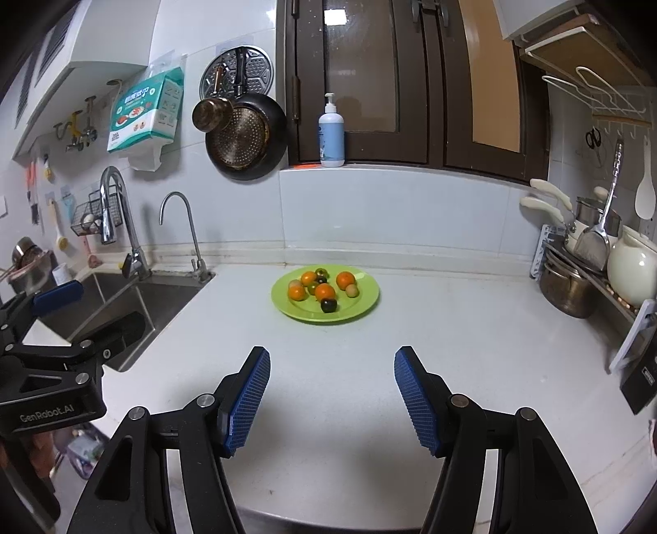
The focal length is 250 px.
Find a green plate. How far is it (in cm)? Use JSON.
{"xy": [306, 310], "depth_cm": 47.4}
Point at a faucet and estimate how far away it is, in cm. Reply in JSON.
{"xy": [135, 262], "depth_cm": 62.3}
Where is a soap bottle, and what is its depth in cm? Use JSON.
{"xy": [331, 123], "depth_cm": 49.5}
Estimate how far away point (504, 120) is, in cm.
46.5
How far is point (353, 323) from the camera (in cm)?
44.8
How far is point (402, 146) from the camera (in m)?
0.556
